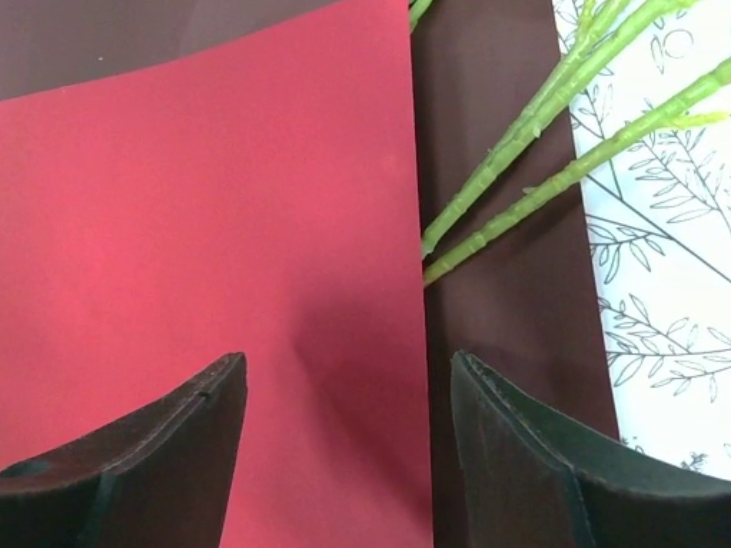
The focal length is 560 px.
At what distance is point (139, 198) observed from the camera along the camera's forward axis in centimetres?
20.3

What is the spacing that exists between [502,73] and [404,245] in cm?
5.9

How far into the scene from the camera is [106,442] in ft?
0.277

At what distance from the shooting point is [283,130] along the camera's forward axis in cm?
17.7

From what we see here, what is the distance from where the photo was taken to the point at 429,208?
177 mm

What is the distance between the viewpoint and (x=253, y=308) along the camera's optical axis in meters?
0.183

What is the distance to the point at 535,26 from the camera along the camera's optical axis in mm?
163

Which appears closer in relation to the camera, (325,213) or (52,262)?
(325,213)

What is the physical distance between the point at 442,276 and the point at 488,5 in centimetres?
8.1

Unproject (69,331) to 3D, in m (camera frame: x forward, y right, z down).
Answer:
(0.219, -0.118, 0.023)

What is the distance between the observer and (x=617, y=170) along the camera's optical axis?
0.519ft

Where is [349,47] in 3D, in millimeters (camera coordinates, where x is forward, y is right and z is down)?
(163, -5, -65)

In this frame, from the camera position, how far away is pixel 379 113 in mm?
160

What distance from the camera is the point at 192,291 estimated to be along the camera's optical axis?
194 mm

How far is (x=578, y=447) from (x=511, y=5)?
0.433 ft

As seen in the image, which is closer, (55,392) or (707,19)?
(707,19)

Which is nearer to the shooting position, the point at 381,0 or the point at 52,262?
the point at 381,0

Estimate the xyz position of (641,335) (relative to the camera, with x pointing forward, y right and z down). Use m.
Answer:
(0.157, 0.077, 0.017)

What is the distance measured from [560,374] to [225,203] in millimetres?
118

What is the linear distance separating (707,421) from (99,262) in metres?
0.208
